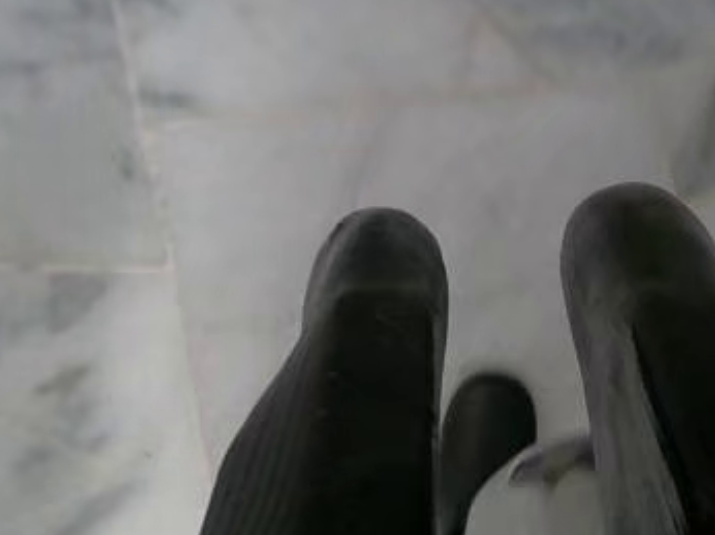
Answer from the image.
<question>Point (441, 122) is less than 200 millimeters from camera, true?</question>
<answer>No.</answer>
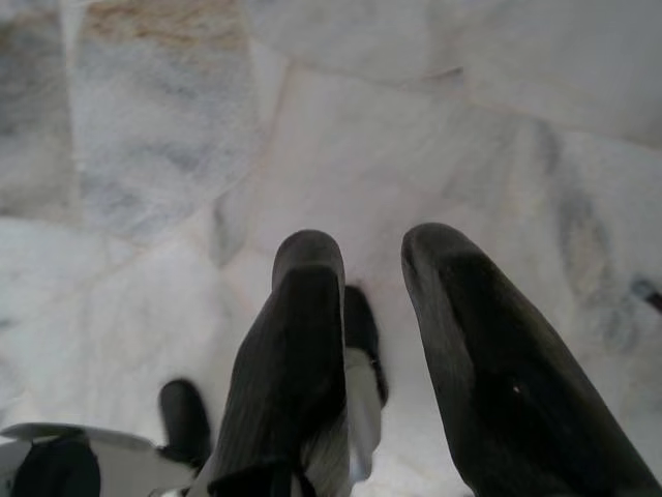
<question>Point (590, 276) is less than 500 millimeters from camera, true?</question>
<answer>No.</answer>
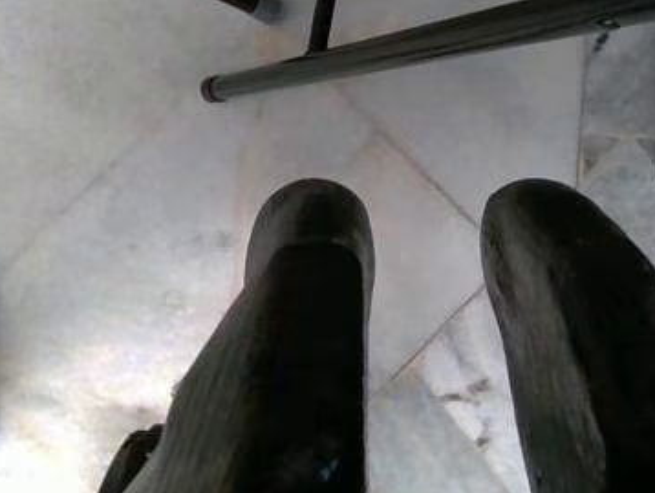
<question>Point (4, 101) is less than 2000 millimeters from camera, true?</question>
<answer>Yes.</answer>
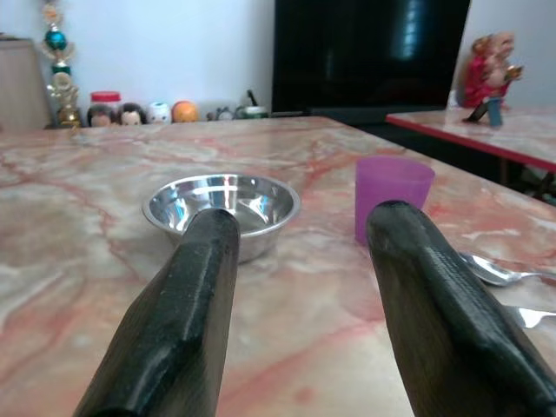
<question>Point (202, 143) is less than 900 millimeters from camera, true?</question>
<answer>Yes.</answer>
